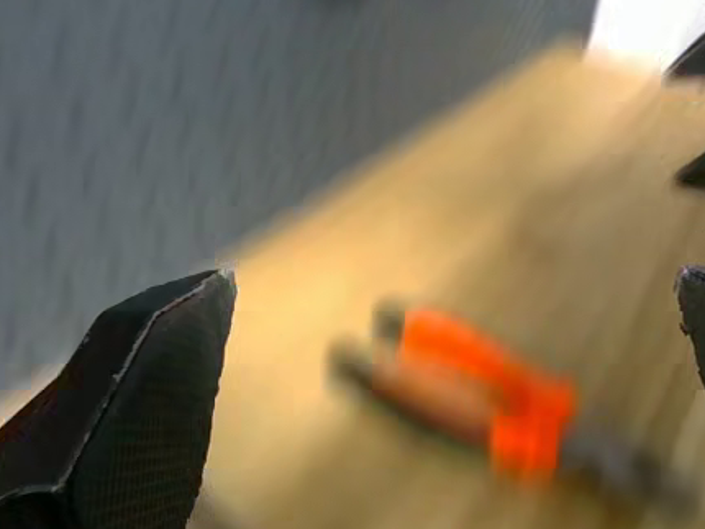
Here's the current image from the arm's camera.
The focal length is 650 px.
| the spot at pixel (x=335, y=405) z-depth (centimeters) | 30.3 |
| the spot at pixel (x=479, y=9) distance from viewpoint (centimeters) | 51.9 |
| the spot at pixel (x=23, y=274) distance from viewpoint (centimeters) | 29.7 |
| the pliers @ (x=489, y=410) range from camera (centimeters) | 29.1 |
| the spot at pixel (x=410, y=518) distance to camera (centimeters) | 26.0 |
